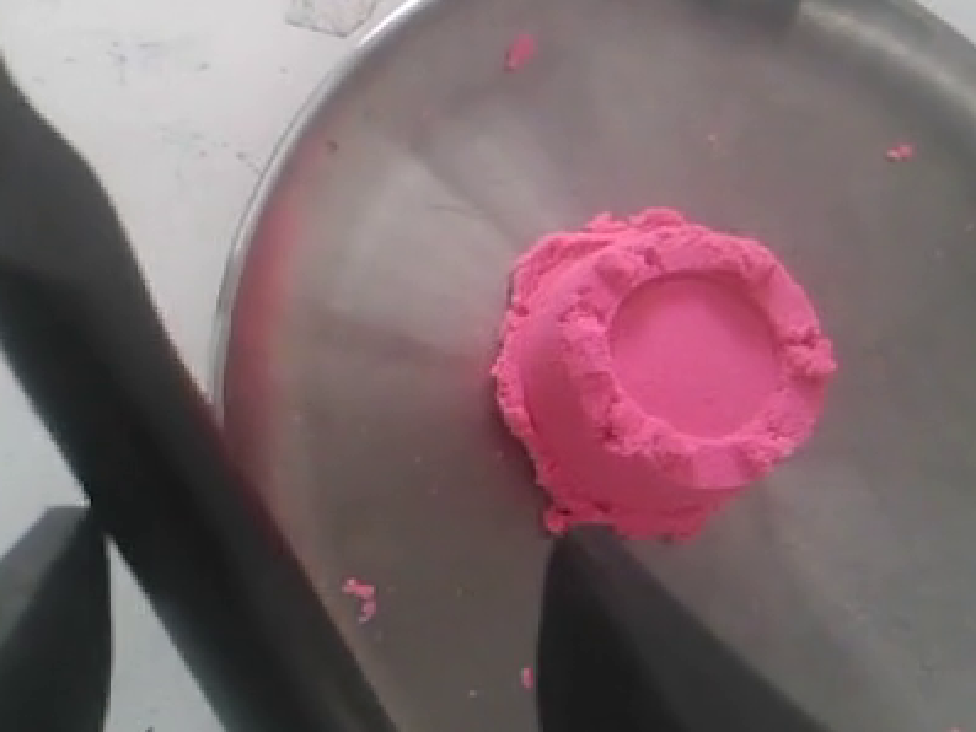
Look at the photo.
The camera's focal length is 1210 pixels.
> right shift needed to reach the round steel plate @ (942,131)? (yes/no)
Yes
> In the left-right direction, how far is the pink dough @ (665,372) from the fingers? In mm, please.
With respect to the gripper tips, the lateral displacement of the pink dough @ (665,372) is 69 mm to the right.
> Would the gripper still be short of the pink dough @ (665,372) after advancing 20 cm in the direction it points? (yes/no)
No
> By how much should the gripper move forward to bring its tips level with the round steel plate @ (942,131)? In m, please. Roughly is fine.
For the fingertips to be even with the round steel plate @ (942,131), the arm must advance 0.21 m.
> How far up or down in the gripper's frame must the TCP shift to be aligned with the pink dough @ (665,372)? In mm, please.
The TCP, moving up or down in the gripper frame to center on the pink dough @ (665,372), needs to go 23 mm down.
